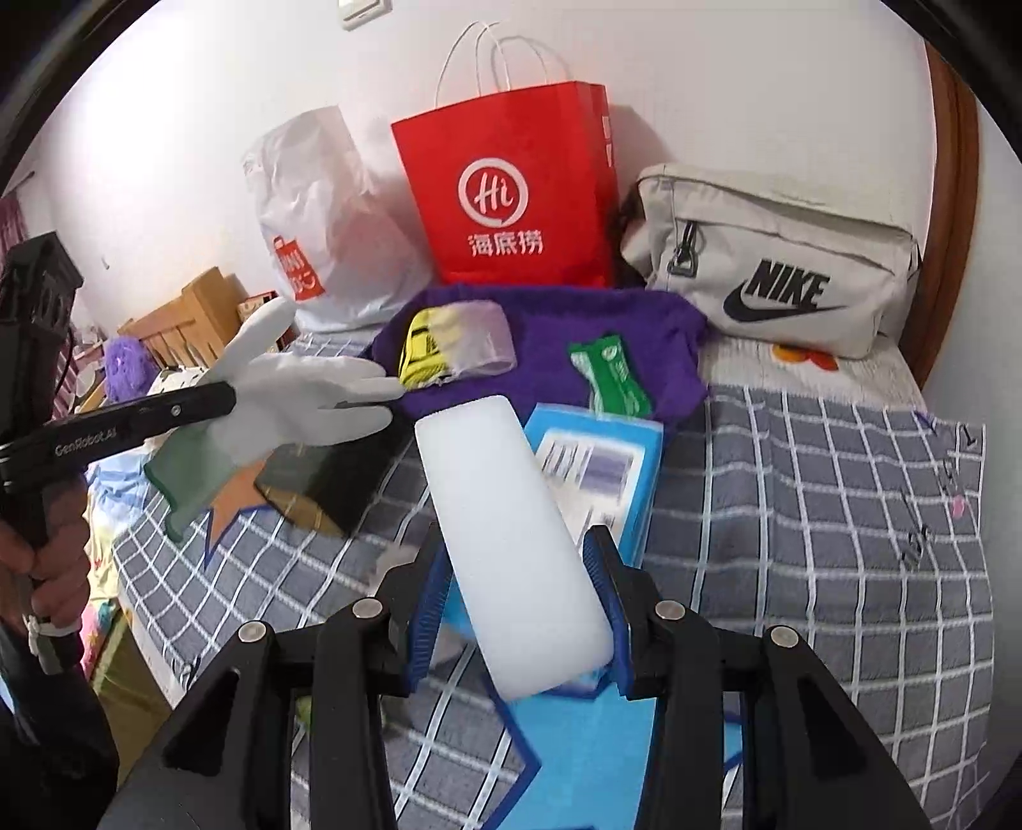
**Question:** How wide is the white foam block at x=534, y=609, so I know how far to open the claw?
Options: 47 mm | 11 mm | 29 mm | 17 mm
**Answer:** 29 mm

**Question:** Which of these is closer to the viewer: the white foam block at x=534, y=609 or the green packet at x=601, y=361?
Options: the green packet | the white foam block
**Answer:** the white foam block

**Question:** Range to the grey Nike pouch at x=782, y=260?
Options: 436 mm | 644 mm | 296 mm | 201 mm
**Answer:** 296 mm

